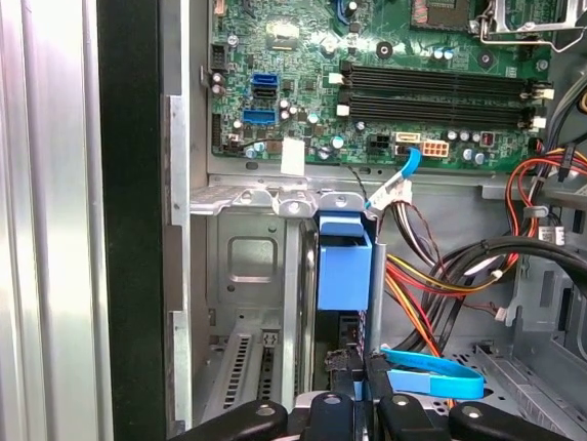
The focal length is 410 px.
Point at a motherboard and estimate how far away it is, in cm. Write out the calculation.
Pixel: (365, 66)
Endpoints: (209, 72), (547, 72)
Size in the image = 547 − 209 = 338 px
True size ≈ 24.4 cm
Depth = focal length × true size ÷ size in the image = 410 × 24.4 ÷ 338 = 29.6 cm
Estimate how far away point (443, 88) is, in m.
0.289
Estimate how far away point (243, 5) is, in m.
0.271
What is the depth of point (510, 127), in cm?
29.7
